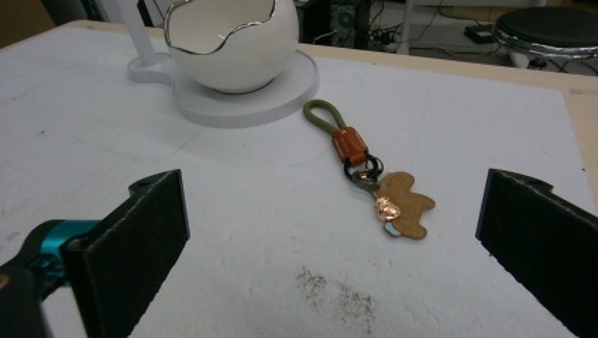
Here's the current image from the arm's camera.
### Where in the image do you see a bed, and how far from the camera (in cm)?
I'd need a view that shows the bed, and this one doesn't.

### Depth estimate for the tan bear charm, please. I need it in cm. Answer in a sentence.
The tan bear charm appears at a camera distance of 21.9 centimetres.

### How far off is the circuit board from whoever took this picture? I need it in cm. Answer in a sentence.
I'd need a view that shows the circuit board, and this one doesn't.

